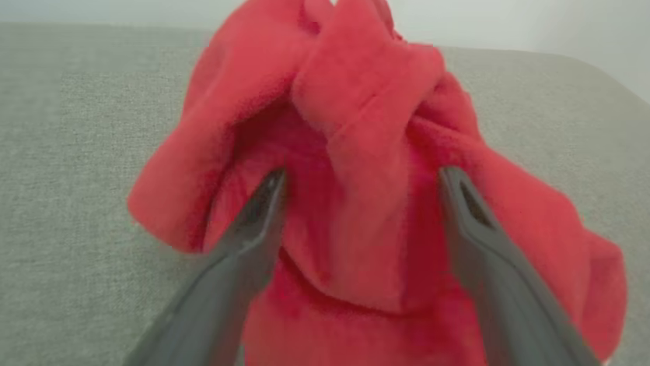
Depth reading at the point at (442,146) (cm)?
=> 11.1 centimetres.
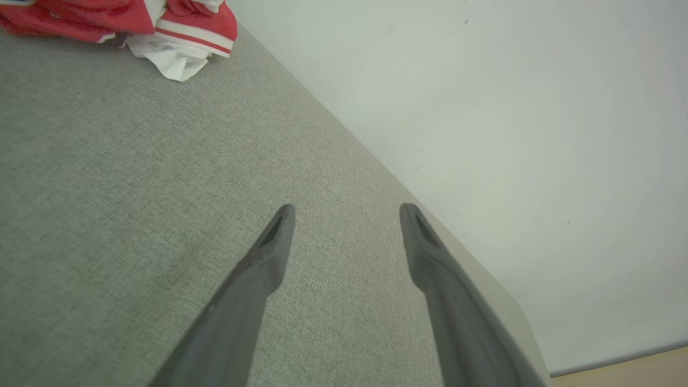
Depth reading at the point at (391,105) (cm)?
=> 55.4 centimetres.
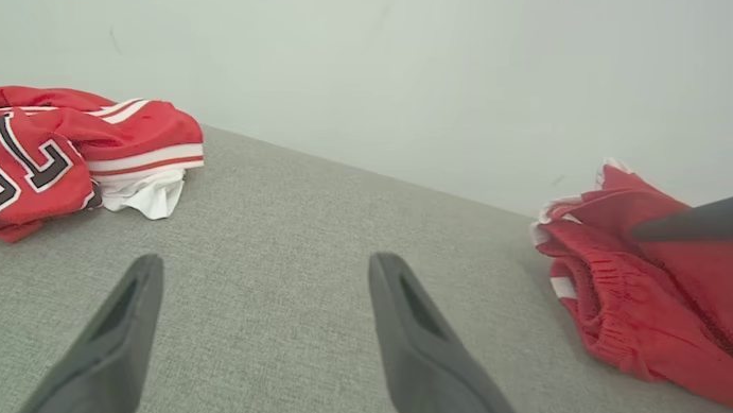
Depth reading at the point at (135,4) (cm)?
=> 62.1 centimetres.
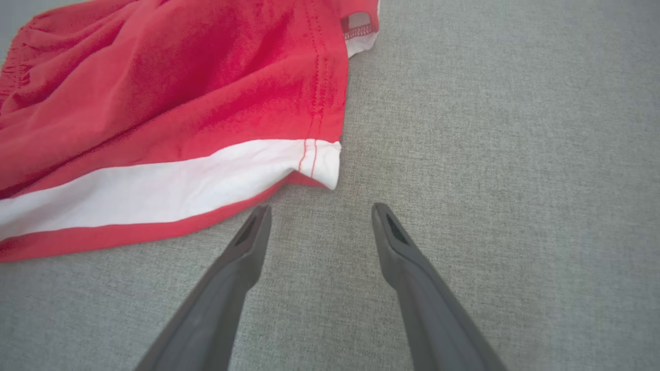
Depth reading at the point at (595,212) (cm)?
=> 13.0 centimetres.
